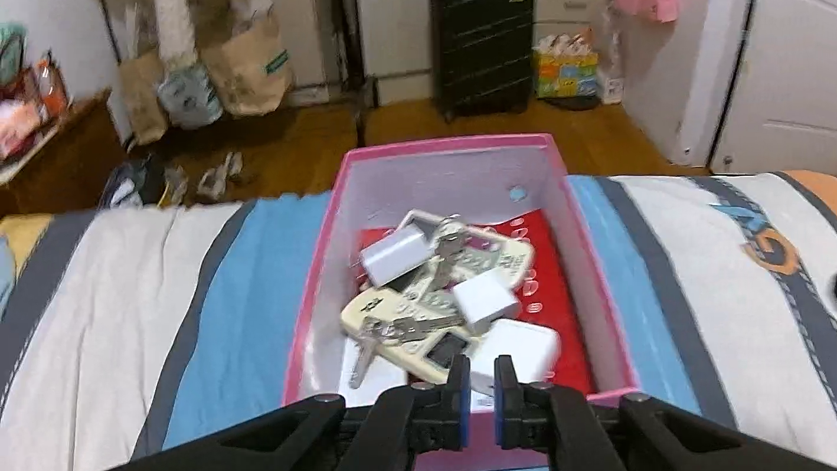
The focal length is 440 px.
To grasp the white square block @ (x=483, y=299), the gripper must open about 4.1 cm.
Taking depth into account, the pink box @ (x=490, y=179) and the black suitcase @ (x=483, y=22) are 112.9 cm apart.
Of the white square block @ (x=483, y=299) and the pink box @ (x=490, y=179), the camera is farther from the pink box.
